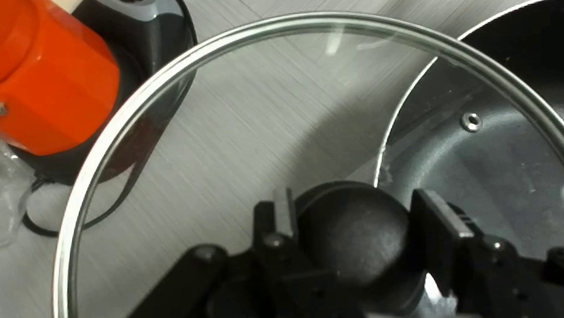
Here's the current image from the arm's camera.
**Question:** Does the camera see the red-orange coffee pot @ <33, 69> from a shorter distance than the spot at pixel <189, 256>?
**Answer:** No.

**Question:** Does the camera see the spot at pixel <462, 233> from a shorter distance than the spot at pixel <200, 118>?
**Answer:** Yes.

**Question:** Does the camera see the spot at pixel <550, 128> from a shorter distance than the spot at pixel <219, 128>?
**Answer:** Yes.

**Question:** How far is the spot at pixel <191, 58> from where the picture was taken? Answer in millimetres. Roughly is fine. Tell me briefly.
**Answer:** Approximately 234 millimeters.

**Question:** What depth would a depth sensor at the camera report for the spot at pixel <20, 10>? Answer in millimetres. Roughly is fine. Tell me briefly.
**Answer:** It's 233 millimeters away.

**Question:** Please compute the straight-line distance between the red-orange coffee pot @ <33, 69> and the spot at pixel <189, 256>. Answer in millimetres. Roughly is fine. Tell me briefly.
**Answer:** approx 193 millimeters

